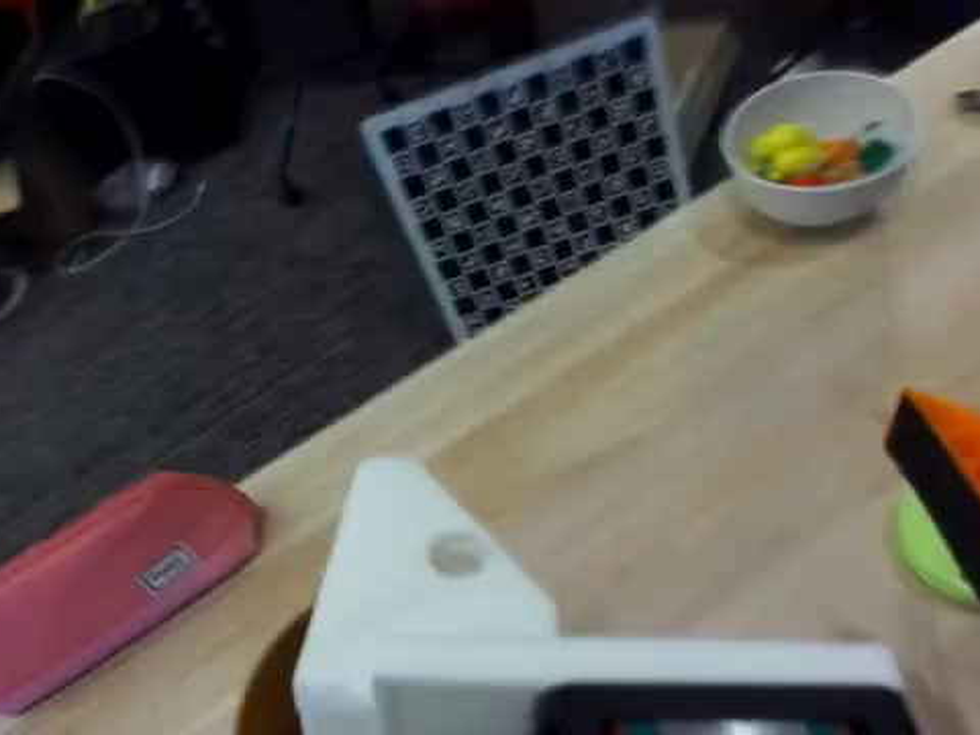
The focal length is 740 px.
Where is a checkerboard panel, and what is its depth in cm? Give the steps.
Position in the image: (523, 174)
Endpoints: (405, 234), (674, 114)
Span in the image = √((674 - 405)² + (234 - 114)²) = 295 px
True span ≈ 65.0 cm
Distance = focal length · true span / span in the image = 740 · 65.0 / 295 = 163.1 cm
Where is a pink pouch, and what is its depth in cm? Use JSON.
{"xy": [76, 593], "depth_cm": 51.6}
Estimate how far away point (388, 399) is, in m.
0.642
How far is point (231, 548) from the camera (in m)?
0.566
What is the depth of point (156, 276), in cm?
261.2
